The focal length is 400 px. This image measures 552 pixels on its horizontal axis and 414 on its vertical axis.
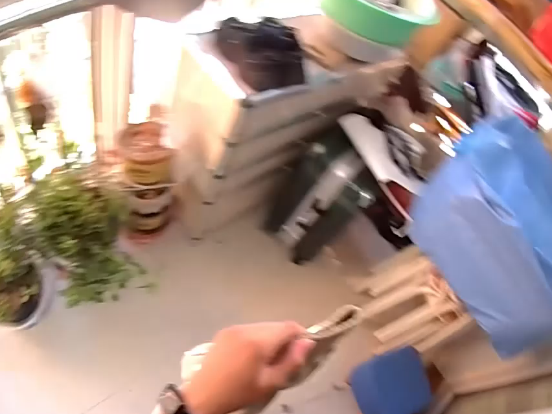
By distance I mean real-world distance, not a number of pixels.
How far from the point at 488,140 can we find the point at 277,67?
723 millimetres

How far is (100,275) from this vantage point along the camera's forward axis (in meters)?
1.147

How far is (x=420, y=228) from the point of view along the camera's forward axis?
131.1 cm

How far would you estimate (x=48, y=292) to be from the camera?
1203 millimetres

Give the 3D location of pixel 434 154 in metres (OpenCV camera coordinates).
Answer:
(0.704, -0.249, 1.675)

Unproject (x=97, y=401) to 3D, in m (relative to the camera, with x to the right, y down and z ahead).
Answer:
(-0.698, 0.749, 1.314)

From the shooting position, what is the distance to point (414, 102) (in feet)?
5.604

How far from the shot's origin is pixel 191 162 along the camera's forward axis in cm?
127.7

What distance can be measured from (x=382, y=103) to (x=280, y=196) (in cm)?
64.0

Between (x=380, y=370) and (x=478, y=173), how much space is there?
78.6 cm

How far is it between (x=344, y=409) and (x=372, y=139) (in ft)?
3.605

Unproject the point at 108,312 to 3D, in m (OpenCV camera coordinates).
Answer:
(-0.656, 0.400, 1.423)

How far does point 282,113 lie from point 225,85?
0.753 ft

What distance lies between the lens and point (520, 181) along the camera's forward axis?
1038 millimetres

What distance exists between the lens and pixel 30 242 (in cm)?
108.2

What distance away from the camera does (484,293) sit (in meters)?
1.104

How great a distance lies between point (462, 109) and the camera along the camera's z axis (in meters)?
1.486

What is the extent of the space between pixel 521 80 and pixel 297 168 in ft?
3.863
